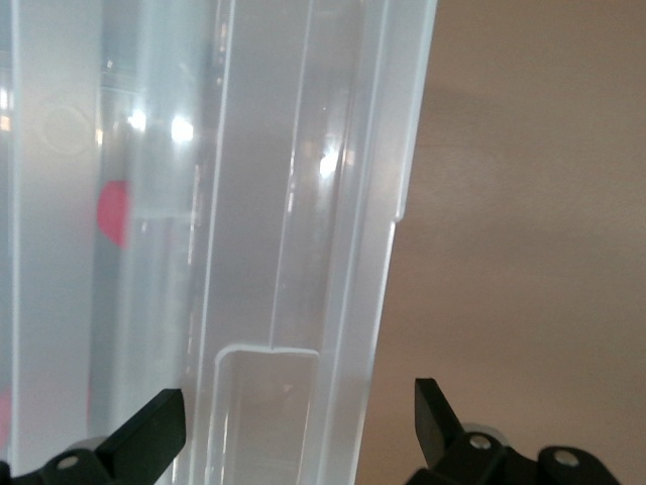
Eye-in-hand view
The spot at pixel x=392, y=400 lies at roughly 336 mm from the camera.
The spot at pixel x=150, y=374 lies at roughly 298 mm from the camera.
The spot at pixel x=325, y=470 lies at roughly 216 mm from the camera.
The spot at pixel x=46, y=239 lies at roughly 273 mm from the camera.
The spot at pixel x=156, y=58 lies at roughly 270 mm from the camera.
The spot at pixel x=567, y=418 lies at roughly 356 mm from the camera.
